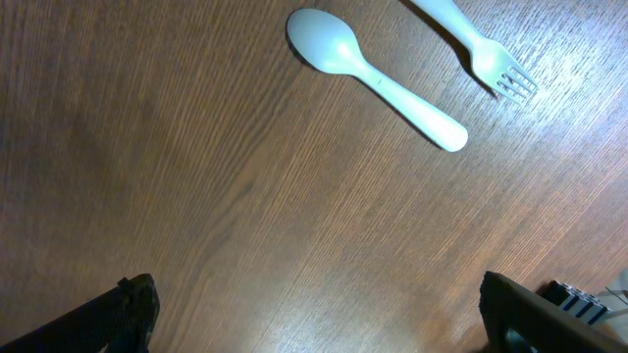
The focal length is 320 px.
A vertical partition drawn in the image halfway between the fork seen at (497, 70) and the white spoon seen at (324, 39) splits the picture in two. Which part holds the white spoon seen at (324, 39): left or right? left
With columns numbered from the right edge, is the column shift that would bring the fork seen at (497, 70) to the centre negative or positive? positive
